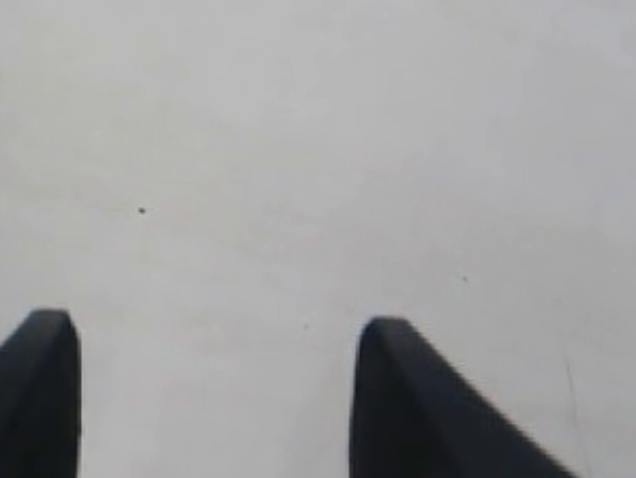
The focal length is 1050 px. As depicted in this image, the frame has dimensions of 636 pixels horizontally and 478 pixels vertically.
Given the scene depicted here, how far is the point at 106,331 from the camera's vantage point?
288mm

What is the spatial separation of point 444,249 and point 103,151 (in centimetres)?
10.3

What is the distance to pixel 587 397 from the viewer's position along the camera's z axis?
1.019ft

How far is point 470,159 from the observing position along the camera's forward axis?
325mm

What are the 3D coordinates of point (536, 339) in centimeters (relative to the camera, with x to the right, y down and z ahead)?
(6.1, 2.8, 31.3)

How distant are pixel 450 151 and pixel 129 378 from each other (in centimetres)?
11.8

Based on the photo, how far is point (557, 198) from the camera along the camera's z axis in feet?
1.073

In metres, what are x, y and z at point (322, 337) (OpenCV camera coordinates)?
(0.001, 0.027, 0.300)

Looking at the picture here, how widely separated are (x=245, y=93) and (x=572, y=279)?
0.109 metres

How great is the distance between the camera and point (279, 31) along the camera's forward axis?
0.325 meters

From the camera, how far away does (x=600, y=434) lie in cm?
30.8

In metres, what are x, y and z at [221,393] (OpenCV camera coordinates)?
(-0.026, 0.041, 0.290)

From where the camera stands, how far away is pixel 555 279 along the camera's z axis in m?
0.319

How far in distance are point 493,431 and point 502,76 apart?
0.253 m

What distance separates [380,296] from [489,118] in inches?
2.67

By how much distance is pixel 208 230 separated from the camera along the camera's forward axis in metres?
0.302

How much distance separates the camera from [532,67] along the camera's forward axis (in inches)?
13.33
